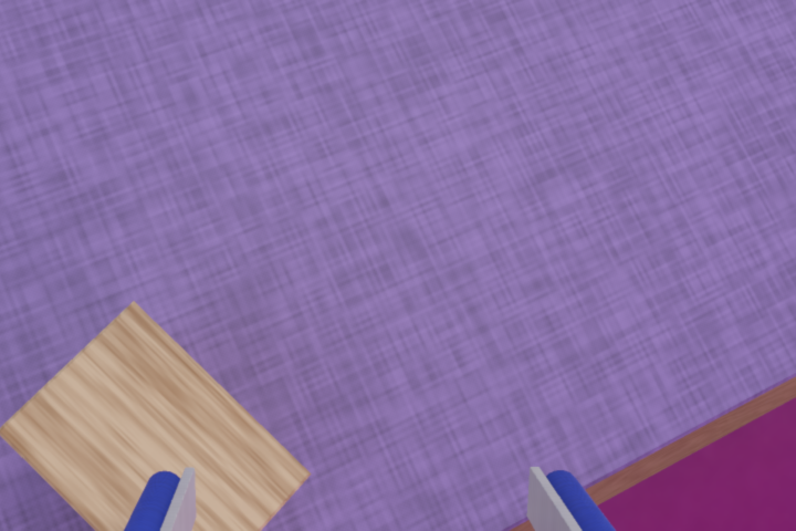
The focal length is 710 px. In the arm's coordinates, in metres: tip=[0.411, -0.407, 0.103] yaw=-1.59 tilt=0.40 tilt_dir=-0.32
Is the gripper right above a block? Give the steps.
Block: pixel (149, 428)
Spot straight below the gripper: (302, 458)
Gap right in the picture ≈ -0.050 m
Gap up in the picture ≈ 0.012 m
Picture right, in the arm's axes = (cos(yaw), sin(yaw)) = (cos(-1.59), sin(-1.59)) = (-0.019, -1.000)
Picture up, in the arm's axes = (-sin(yaw), cos(yaw)) = (1.000, -0.019)
Move = gap right × picture right + gap up × picture up = -0.050 × (-0.019, -1.000) + 0.012 × (1.000, -0.019) = (0.013, 0.050) m
Goal = tip + move = (0.411, -0.407) + (0.013, 0.050) = (0.424, -0.357) m
Distance to move = √(0.013² + 0.050²) = 0.052 m
Lined up (within 0.02 m)? 0.052 ≥ 0.02, so no
